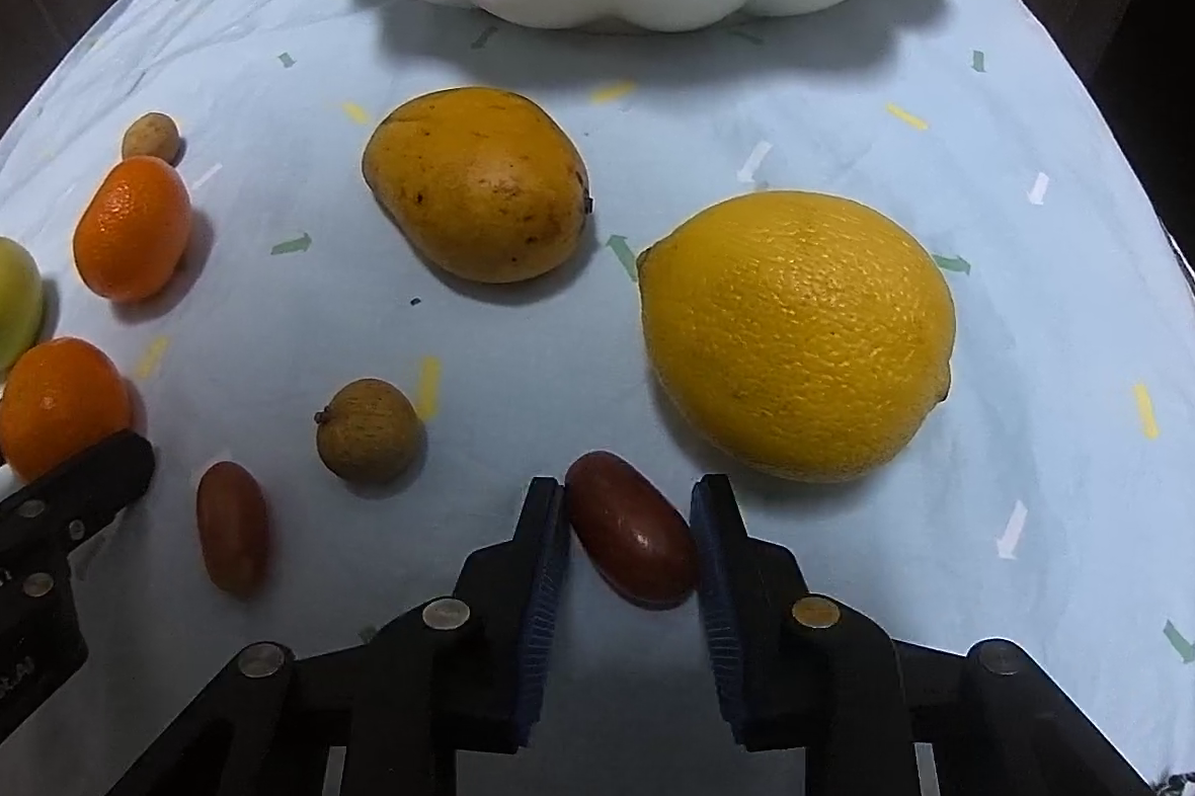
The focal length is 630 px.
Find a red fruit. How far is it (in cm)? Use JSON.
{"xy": [631, 527], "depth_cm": 10.7}
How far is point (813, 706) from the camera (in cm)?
6.0
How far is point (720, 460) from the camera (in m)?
0.131
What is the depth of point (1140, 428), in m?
0.123
